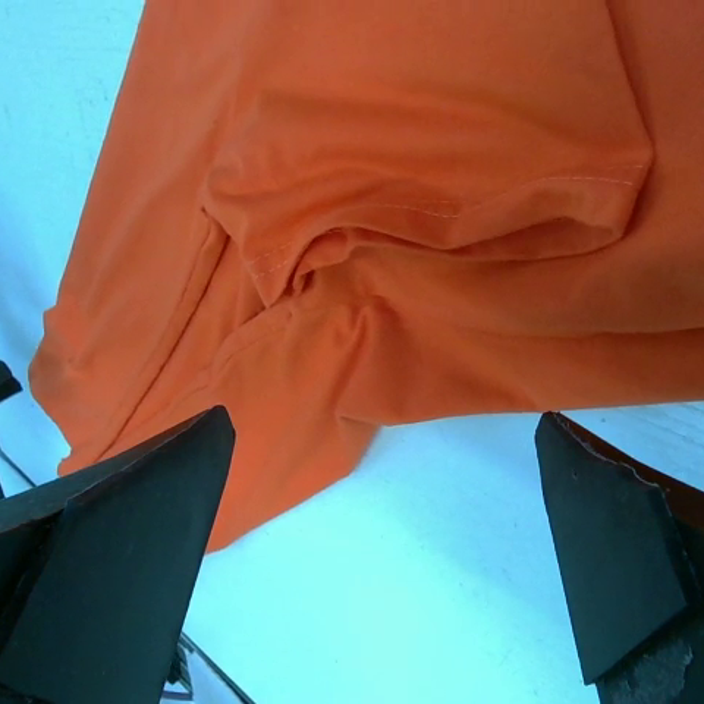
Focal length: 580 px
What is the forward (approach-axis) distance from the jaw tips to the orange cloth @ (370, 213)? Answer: 79 millimeters
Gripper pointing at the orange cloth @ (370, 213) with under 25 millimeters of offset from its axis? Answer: yes
